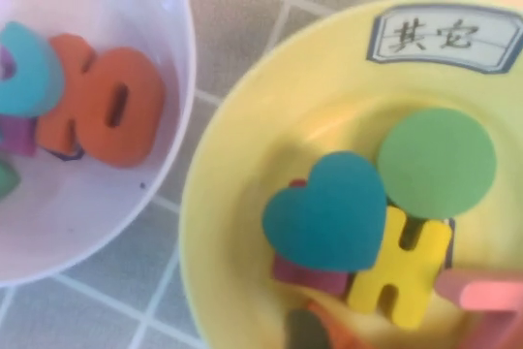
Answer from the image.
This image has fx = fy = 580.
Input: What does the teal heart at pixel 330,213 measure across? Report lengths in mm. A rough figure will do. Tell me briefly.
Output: Best guess: 33 mm.
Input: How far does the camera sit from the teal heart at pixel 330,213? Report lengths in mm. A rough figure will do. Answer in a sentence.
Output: Its depth is about 168 mm.
